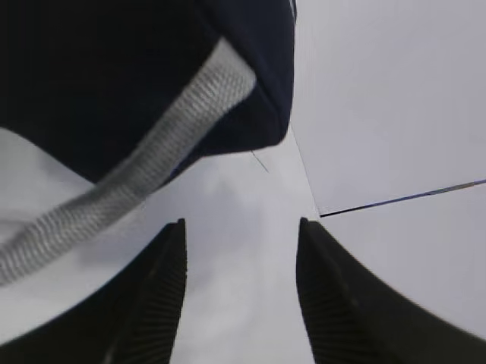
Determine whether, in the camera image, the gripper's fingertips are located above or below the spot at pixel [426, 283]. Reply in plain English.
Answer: In the camera image, the gripper's fingertips are above the spot at pixel [426, 283].
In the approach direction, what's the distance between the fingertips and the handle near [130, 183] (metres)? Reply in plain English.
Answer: The forward distance from the fingertips along the gripper's pointing direction to the handle near [130, 183] is 0.019m.
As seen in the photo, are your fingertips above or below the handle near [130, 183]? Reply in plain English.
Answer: The fingertips appear below the handle near [130, 183] in the photo.
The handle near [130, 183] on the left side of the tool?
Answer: Yes.
